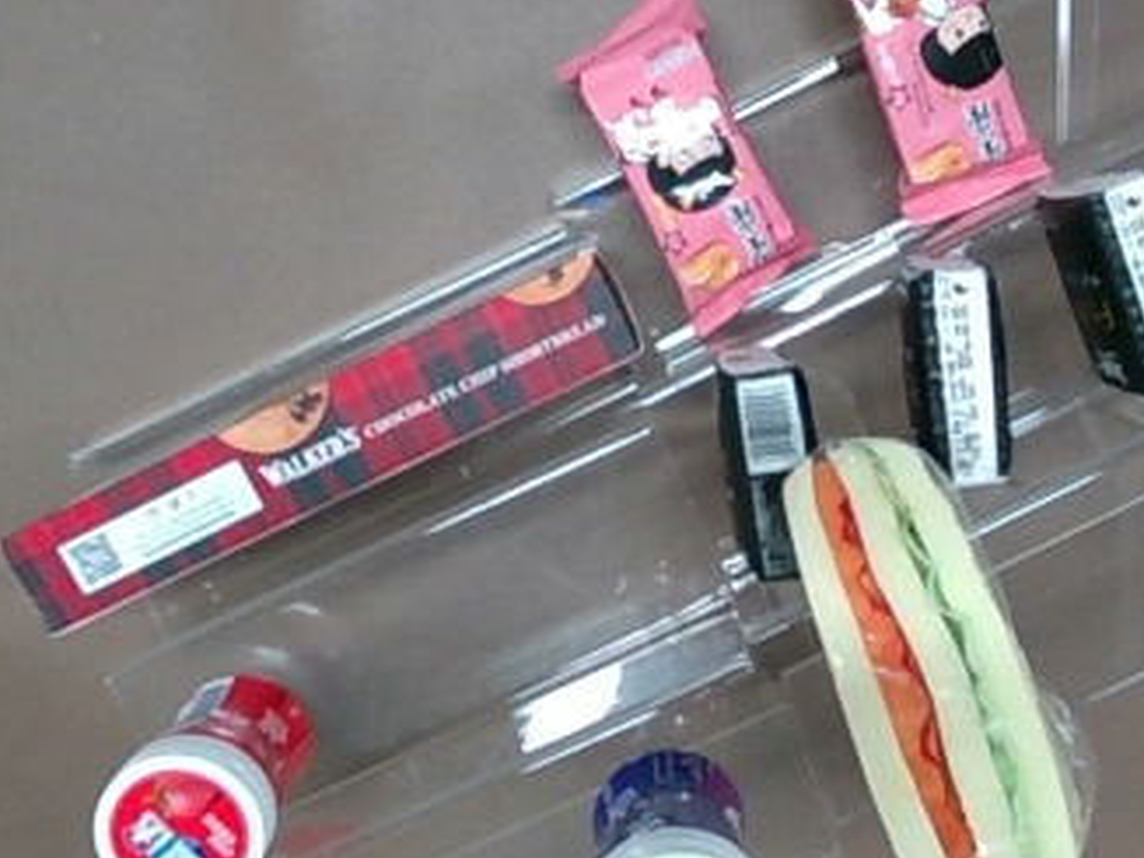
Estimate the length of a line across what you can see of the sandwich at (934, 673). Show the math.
True size ≈ 5.3 cm
Endpoints: (844, 710), (1016, 641)
Size in the image = sqrt((1016 - 844)^2 + (710 - 641)^2) = 185 px
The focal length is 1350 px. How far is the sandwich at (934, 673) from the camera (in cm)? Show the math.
Depth = focal length * true size / size in the image = 1350 * 5.3 / 185 = 38.7 cm
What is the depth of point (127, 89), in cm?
56.4
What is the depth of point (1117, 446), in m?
0.594
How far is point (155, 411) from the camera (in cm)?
58.2
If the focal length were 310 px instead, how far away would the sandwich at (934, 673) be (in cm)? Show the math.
Depth = focal length * true size / size in the image = 310 * 5.3 / 185 = 8.9 cm
